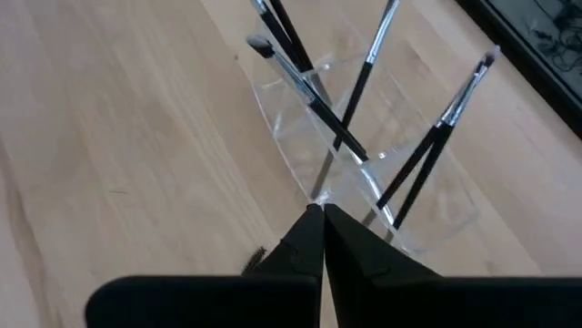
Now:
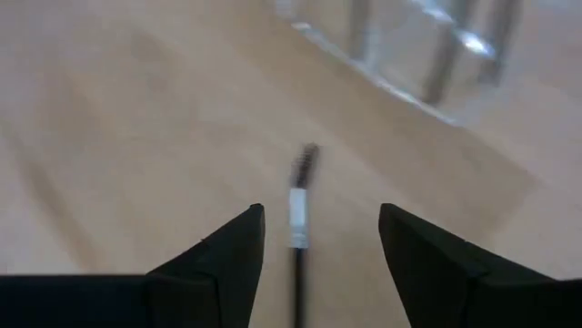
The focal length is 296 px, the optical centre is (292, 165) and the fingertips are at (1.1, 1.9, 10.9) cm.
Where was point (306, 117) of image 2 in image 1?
[265, 226]
